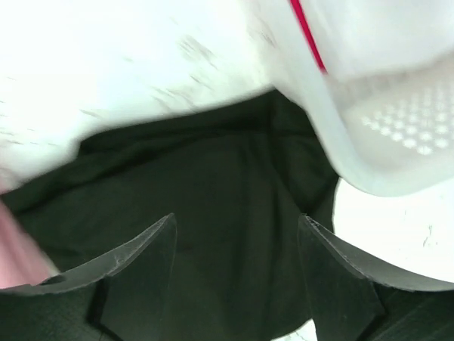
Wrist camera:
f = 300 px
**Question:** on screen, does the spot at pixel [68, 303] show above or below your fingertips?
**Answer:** Below

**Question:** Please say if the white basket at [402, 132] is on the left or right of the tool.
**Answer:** Right

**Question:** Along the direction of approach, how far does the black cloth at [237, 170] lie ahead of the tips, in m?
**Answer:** 0.080 m

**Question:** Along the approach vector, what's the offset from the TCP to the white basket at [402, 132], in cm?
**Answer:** 6.5 cm

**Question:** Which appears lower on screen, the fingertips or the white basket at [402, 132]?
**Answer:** The fingertips

